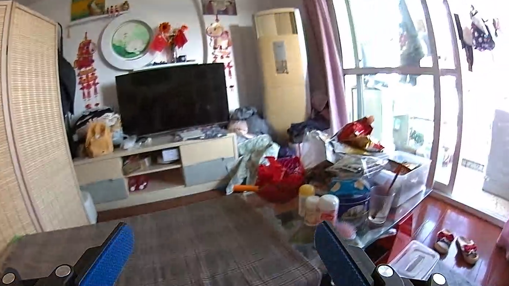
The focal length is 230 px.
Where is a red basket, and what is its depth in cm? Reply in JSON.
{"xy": [280, 178], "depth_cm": 77.5}
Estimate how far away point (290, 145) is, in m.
1.933
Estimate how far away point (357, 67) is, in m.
1.762
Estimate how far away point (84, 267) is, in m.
0.072
